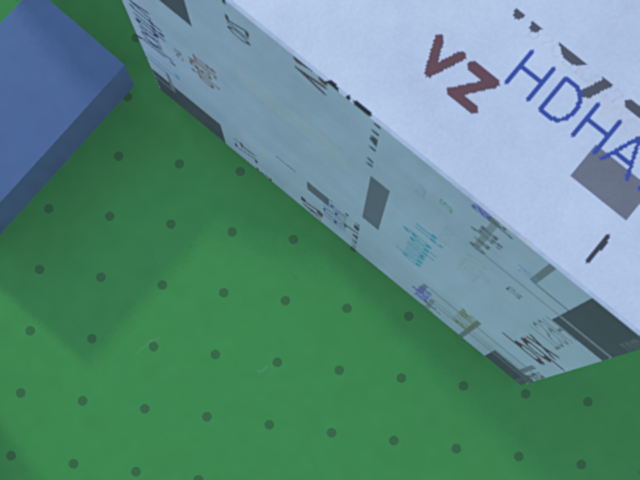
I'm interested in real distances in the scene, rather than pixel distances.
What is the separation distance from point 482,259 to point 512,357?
4.56 inches

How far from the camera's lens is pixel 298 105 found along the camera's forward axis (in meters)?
0.38

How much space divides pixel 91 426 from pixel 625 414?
0.613 ft

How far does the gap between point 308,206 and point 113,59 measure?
0.08 m

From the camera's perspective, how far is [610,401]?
0.53 m

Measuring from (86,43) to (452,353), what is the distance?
16.6cm

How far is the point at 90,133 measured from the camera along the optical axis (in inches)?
21.46

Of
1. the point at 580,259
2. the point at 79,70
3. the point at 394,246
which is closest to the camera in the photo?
the point at 580,259

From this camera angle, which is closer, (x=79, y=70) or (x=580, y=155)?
(x=580, y=155)

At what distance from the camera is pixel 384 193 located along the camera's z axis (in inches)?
15.78

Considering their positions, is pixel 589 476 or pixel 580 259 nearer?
pixel 580 259

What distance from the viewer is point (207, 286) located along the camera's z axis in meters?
0.54

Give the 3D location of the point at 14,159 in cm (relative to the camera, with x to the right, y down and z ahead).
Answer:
(-10.3, -2.7, 51.5)

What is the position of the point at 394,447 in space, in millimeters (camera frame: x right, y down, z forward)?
(26, 72, 532)

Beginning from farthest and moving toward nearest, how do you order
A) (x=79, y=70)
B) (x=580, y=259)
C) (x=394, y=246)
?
(x=79, y=70) > (x=394, y=246) > (x=580, y=259)

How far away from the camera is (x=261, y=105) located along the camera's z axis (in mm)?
421

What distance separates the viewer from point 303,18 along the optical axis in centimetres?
33.5

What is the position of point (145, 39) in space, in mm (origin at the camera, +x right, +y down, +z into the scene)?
(-54, -62, 470)

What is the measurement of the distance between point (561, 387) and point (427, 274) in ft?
0.31

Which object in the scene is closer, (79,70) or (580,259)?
(580,259)

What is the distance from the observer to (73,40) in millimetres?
520

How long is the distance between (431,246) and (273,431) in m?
0.14

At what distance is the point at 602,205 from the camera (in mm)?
329
